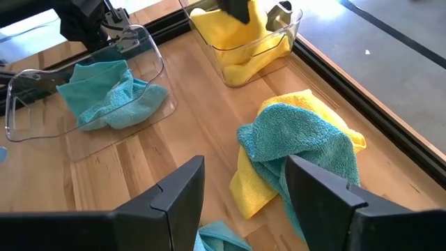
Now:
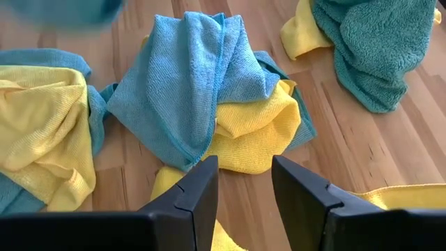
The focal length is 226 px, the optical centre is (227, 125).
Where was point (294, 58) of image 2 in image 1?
[247, 218]
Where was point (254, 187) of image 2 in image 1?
out of view
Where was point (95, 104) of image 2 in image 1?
out of view
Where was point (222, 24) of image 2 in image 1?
hidden
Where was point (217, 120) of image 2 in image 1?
out of view
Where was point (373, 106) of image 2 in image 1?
out of view
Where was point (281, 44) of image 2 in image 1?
[234, 200]
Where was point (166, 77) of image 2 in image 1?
out of view
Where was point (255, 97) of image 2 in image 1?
out of view
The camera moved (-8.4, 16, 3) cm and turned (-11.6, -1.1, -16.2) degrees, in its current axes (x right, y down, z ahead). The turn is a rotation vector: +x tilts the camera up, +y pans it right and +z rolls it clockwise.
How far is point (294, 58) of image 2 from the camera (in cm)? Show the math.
Same point in image 1: (247, 218)
Lens distortion: small
Corrected for the turn = (247, 218) rotated by (11.6, 1.1, 16.2) degrees = (231, 171)
Shift in y = 171 - 58 = 113 px
Pixels from centre = 171 - 125 = 46 px
Depth = (focal length · move down - pixels from centre · move ahead) / shift = (226 · 16 - 46 · 3) / 113 = (3616 - 138) / 113 = 3478 / 113 = 30.8 cm
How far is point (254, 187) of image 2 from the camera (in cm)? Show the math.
Same point in image 1: out of view, so can't triangulate
Estimated depth ≈ 25.8 cm
